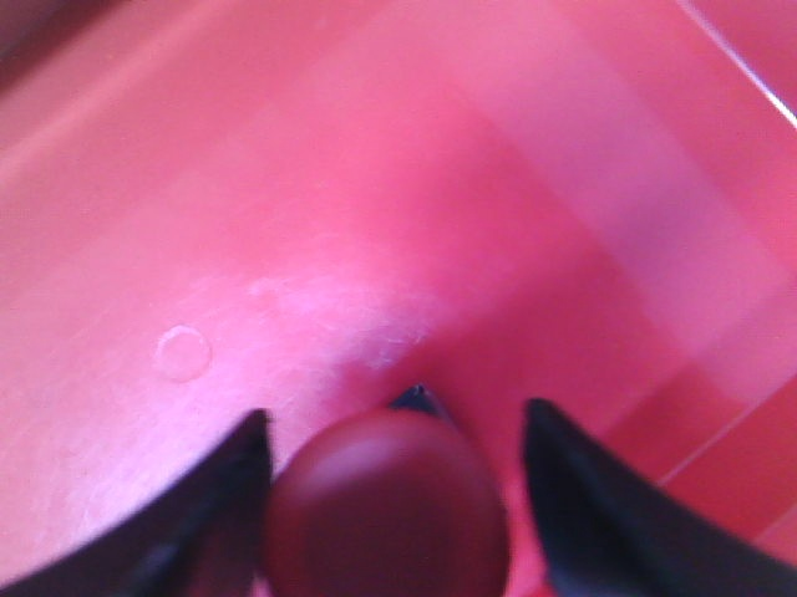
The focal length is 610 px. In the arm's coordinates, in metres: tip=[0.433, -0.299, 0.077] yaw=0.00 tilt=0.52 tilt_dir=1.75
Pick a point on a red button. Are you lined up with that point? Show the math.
Red button: pixel (385, 510)
Spot straight below the gripper: (409, 452)
Offset right in the image ≈ -0.002 m
Offset up in the image ≈ -0.005 m
Image right, in the arm's axes = (cos(yaw), sin(yaw)) = (cos(0.00), sin(0.00)) = (1.000, 0.000)
Image up, in the arm's axes = (-sin(yaw), cos(yaw)) = (0.000, 1.000)
Move = offset right · image right + offset up · image up = -0.002 · (1.000, 0.000) + (-0.005) · (0.000, 1.000) = (-0.002, -0.005) m
Goal = tip + move = (0.433, -0.299) + (-0.002, -0.005) = (0.431, -0.304) m
Length of the move = √((-0.002)² + (-0.005)²) = 0.005 m
Lined up (within 0.02 m)? 0.005 < 0.02, so yes
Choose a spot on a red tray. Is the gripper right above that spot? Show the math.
Red tray: pixel (375, 188)
Spot straight below the gripper: (409, 452)
Offset right in the image ≈ -0.013 m
Offset up in the image ≈ 0.068 m
Image right, in the arm's axes = (cos(yaw), sin(yaw)) = (cos(0.00), sin(0.00)) = (1.000, 0.000)
Image up, in the arm's axes = (-sin(yaw), cos(yaw)) = (0.000, 1.000)
Move = offset right · image right + offset up · image up = -0.013 · (1.000, 0.000) + 0.068 · (0.000, 1.000) = (-0.013, 0.068) m
Goal = tip + move = (0.433, -0.299) + (-0.013, 0.068) = (0.420, -0.231) m
Length of the move = √((-0.013)² + 0.068²) = 0.069 m
Lined up (within 0.02 m)? 0.069 ≥ 0.02, so no
